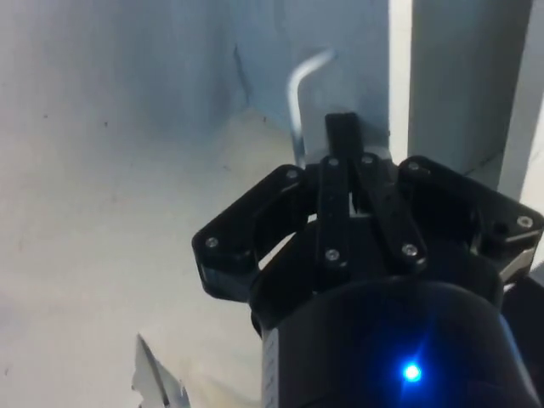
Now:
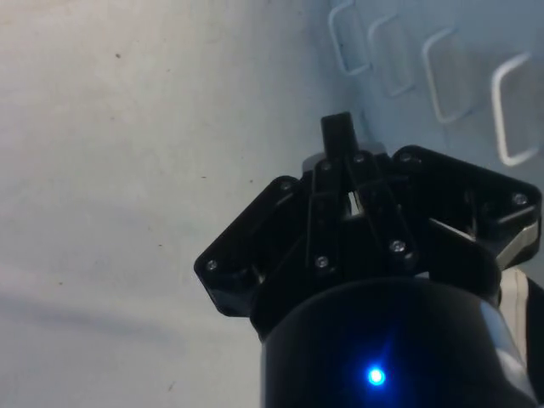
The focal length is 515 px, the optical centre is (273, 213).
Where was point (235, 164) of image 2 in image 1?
[86, 102]
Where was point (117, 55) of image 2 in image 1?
out of view
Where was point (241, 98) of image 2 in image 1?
[93, 18]
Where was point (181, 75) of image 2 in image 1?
out of view
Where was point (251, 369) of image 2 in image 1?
[106, 339]
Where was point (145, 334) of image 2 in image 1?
out of view
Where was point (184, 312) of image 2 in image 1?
[22, 282]
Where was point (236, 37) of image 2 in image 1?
out of view
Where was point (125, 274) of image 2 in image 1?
out of view
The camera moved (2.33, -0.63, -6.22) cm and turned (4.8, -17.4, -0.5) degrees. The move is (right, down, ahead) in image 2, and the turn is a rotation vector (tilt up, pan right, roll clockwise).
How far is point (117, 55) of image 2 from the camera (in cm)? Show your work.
Match in image 1: out of view, so can't triangulate
Depth by eye ≈ 49.2 cm
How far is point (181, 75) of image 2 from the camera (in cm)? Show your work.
Match in image 1: out of view, so can't triangulate
Depth by eye ≈ 51.9 cm
